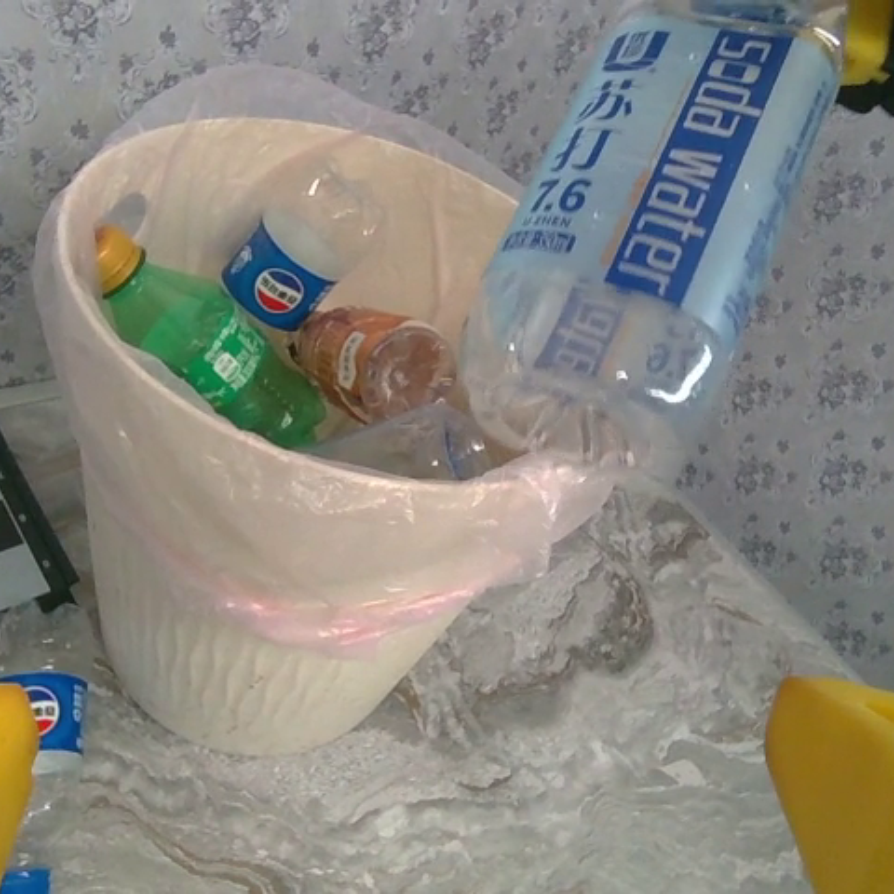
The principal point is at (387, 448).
**Measured from the gripper fingertips, where does the blue-labelled bottle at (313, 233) sit? Use inches and the camera axes x right, y down, z forward, and give x, y, z.**
(-1.6, -6.0, 12.2)

